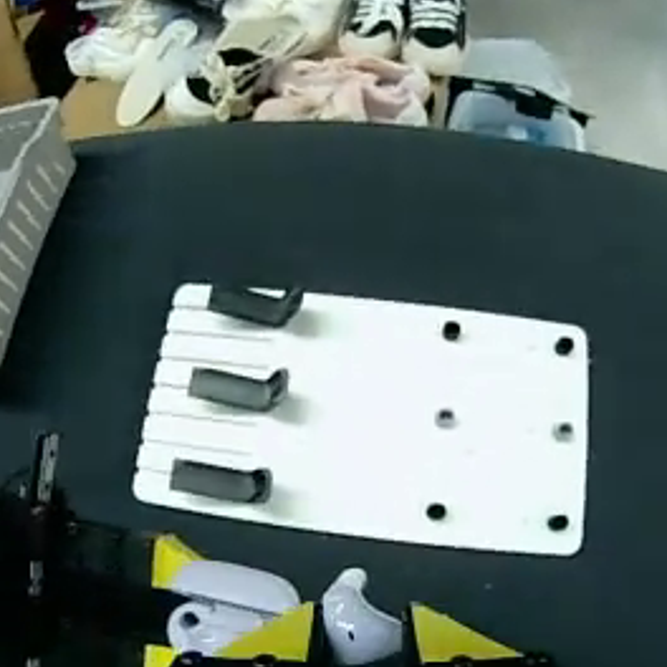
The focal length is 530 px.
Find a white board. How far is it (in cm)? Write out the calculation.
Location: (413, 435)
Opposite edges: (355, 534), (380, 300)
Size in pixels = √((380 − 355)² + (534 − 300)²) = 235 px
True size ≈ 15.8 cm
Depth = focal length × true size ÷ size in pixels = 530 × 15.8 ÷ 235 = 35.6 cm
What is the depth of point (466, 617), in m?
0.318
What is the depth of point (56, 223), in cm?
40.6
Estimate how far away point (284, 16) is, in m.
0.683
